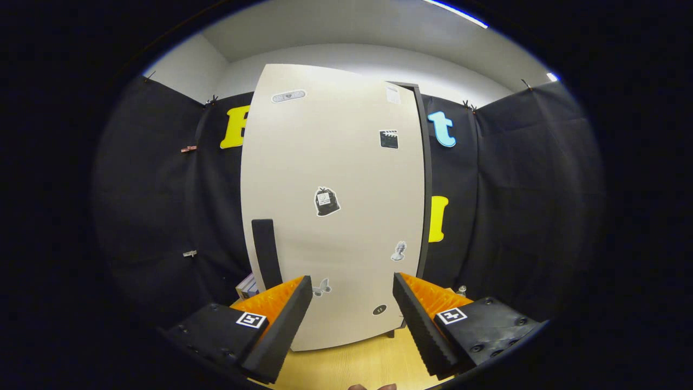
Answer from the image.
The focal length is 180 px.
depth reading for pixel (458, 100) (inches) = 38.4
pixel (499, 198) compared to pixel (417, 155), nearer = pixel (417, 155)
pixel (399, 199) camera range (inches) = 14.3
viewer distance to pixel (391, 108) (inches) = 13.5
